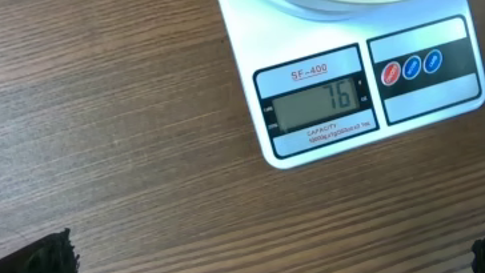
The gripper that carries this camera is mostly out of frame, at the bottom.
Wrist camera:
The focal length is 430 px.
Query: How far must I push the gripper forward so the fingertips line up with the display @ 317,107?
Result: 166 millimetres.
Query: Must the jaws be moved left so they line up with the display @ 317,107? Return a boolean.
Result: False
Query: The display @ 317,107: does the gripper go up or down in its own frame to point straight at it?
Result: Down.
